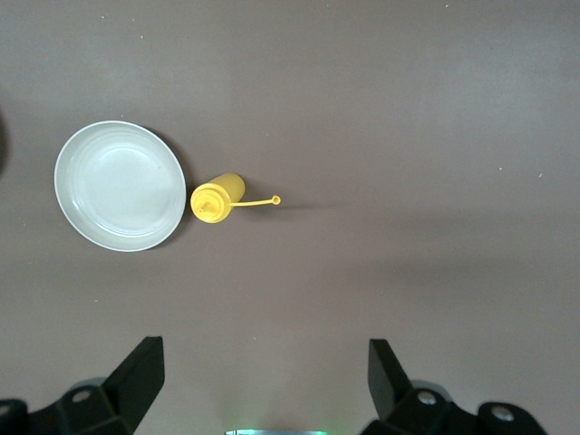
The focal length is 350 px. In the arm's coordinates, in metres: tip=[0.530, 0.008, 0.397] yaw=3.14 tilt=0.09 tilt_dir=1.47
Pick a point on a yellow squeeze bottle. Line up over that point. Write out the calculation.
Yellow squeeze bottle: pixel (217, 198)
Spot straight below the gripper: (285, 204)
Gap right in the picture ~ -0.072 m
Gap up in the picture ~ 0.034 m
Picture right, in the arm's axes = (cos(yaw), sin(yaw)) = (cos(3.14), sin(3.14)) = (-1.000, 0.002)
Picture up, in the arm's axes = (-sin(yaw), cos(yaw)) = (-0.002, -1.000)
Move = gap right * picture right + gap up * picture up = -0.072 * (-1.000, 0.002) + 0.034 * (-0.002, -1.000) = (0.072, -0.034) m
New position = tip + move = (0.530, 0.008) + (0.072, -0.034) = (0.602, -0.026) m
Distance to move = sqrt(0.072**2 + (-0.034)**2) = 0.080 m
Lined up to begin with (within 0.02 m)? 0.080 >= 0.02, so no
